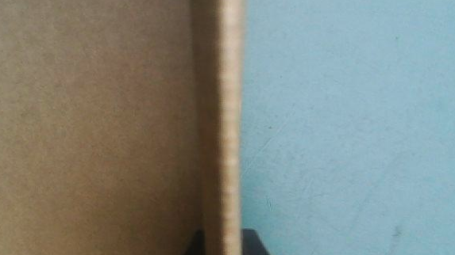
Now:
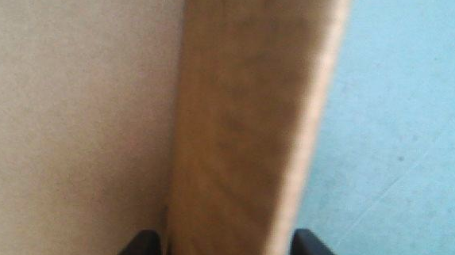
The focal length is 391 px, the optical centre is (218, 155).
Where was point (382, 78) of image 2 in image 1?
[259, 83]
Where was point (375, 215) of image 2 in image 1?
[265, 156]
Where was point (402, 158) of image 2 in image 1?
[275, 124]
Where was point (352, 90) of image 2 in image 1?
[245, 89]
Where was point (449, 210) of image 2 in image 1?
[305, 152]
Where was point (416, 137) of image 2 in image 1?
[281, 113]
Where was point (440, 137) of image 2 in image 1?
[294, 113]
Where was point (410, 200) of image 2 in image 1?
[283, 147]
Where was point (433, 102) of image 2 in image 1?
[287, 95]
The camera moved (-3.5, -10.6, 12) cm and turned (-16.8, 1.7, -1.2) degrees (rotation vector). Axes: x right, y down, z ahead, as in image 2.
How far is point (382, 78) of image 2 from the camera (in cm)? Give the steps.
Match in image 1: (259, 83)
Lens distortion: small
With the camera's turn undone = (259, 83) rotated by (16.8, -1.7, 1.2) degrees = (254, -45)
Disparity in x = 254 − 382 = -128 px
Pixels from centre = 254 − 218 = 36 px
Depth = (focal length × move right − pixels from centre × move ahead) ÷ disparity = (391 × (-3.5) − 36 × 12) ÷ (-128) = (-1368.5 − 432) ÷ (-128) = -1800.5 ÷ (-128) = 14.1 cm
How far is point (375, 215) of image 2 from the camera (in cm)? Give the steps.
Match in image 1: (265, 156)
Lens distortion: small
With the camera's turn undone = (265, 156) rotated by (16.8, -1.7, 1.2) degrees = (256, 39)
Disparity in y = 39 − 215 = -176 px
Pixels from centre = 39 − 155 = -116 px
Depth = (focal length × move down − pixels from centre × move ahead) ÷ disparity = (391 × (-10.6) − (-116) × 12) ÷ (-176) = (-4144.6 − (-1392)) ÷ (-176) = -2752.6 ÷ (-176) = 15.6 cm
